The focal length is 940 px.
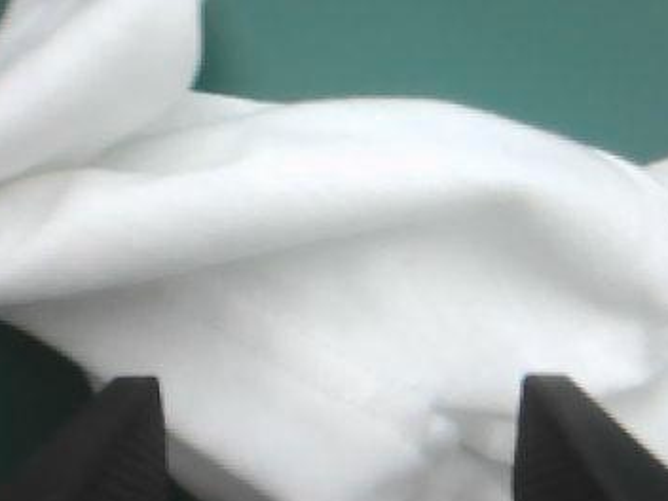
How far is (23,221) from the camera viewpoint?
12.7 centimetres

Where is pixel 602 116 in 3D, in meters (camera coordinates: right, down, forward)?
(0.053, -0.026, 0.182)

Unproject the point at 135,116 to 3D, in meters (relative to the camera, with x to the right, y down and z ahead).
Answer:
(-0.029, -0.019, 0.134)

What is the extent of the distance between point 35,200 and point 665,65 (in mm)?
124

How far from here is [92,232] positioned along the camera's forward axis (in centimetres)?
12.6

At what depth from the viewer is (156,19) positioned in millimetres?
128

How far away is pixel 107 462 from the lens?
0.313 feet

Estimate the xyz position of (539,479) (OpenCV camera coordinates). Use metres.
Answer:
(0.023, 0.026, 0.109)

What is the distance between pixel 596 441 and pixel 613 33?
11.1 cm

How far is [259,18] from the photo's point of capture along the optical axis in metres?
0.18

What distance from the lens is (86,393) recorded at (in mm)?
167

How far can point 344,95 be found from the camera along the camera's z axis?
0.18 meters

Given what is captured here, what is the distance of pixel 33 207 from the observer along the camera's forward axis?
0.13 meters

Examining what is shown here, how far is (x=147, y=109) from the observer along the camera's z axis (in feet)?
0.44
